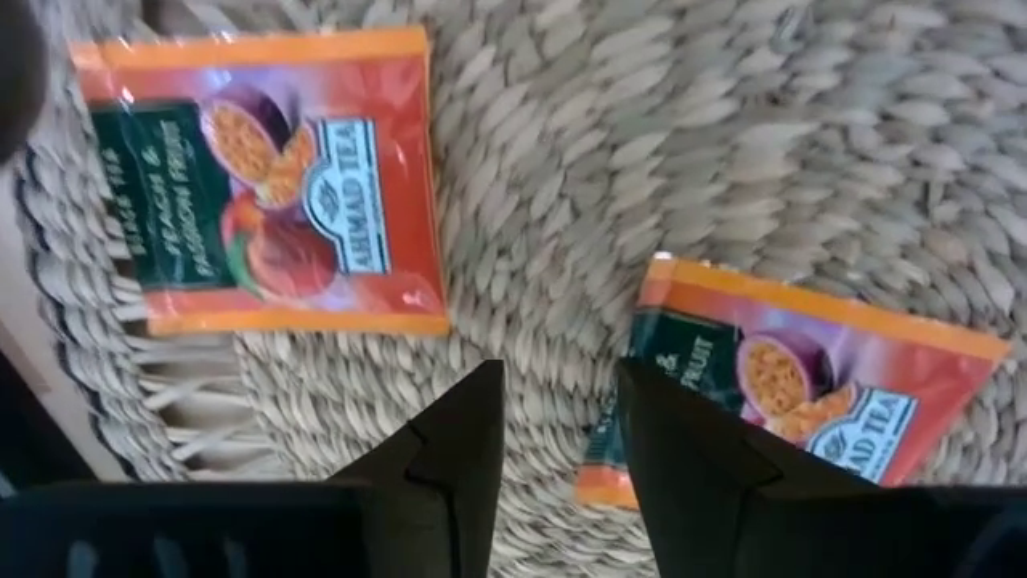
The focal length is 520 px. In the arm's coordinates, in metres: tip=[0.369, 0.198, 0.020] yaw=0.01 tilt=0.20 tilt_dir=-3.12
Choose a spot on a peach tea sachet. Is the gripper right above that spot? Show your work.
Peach tea sachet: pixel (854, 376)
Where the gripper would land: (573, 349)
Gap right in the image ≈ 0.064 m
Gap up in the image ≈ -0.003 m
Image right, in the arm's axes = (cos(yaw), sin(yaw)) = (cos(0.01), sin(0.01)) = (1.000, 0.010)
Image up, in the arm's axes = (-sin(yaw), cos(yaw)) = (-0.010, 1.000)
Move = gap right × image right + gap up × image up = 0.064 × (1.000, 0.010) + (-0.003) × (-0.010, 1.000) = (0.064, -0.002) m
Goal = tip + move = (0.369, 0.198) + (0.064, -0.002) = (0.433, 0.196) m
Distance to move = √(0.064² + (-0.002)²) = 0.064 m
Lined up (within 0.02 m)? 0.064 ≥ 0.02, so no
